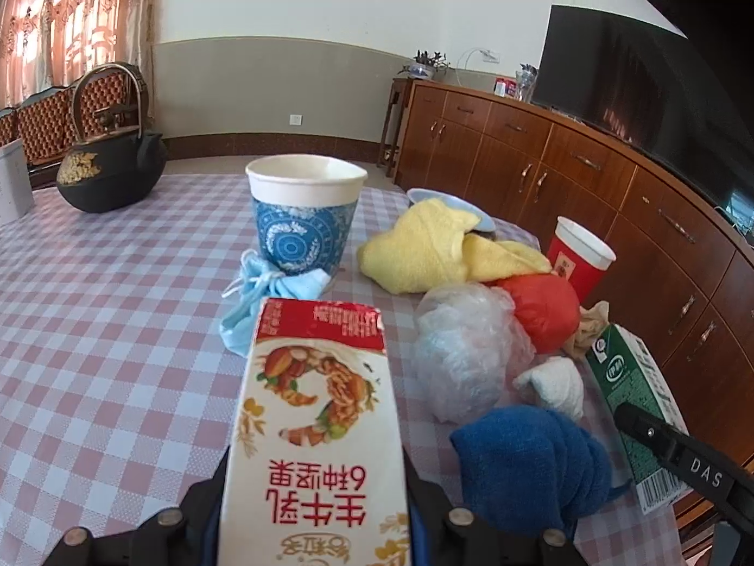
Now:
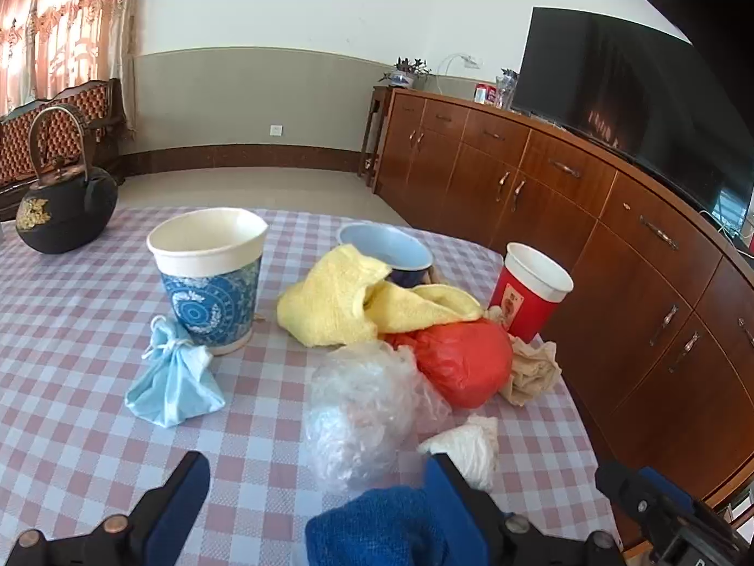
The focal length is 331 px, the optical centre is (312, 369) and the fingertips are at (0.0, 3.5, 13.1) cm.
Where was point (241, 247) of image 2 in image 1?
[348, 184]
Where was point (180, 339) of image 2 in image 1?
[275, 272]
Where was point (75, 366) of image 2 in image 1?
[139, 306]
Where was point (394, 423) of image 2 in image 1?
[504, 350]
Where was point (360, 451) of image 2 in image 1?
[483, 370]
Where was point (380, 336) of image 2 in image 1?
[469, 281]
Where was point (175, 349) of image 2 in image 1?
[272, 280]
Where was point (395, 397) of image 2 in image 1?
[503, 326]
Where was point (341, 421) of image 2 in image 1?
[463, 342]
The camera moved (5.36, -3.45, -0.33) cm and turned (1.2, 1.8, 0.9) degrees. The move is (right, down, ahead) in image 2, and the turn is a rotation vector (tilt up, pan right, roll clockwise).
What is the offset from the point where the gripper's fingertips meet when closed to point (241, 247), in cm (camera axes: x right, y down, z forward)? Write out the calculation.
In image 1: (348, 184)
Lens distortion: too large to triangulate
Depth by eye ≈ 17.1 cm
Right of the camera ≈ -3.9 cm
Down from the camera ≈ -6.7 cm
Offset = (right, down, depth) − fingertips = (-3.9, -6.7, 17.1) − (0.0, 3.5, 13.1) = (-3.9, -10.2, 4.0) cm
Between the fingers? no
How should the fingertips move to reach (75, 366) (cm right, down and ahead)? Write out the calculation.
In image 1: (139, 306)
Lens distortion: too large to triangulate
Depth by eye ≈ 20.3 cm
Right of the camera ≈ -17.9 cm
Down from the camera ≈ -0.2 cm
Offset = (right, down, depth) − fingertips = (-17.9, -0.2, 20.3) − (0.0, 3.5, 13.1) = (-17.9, -3.7, 7.2) cm
Between the fingers? no
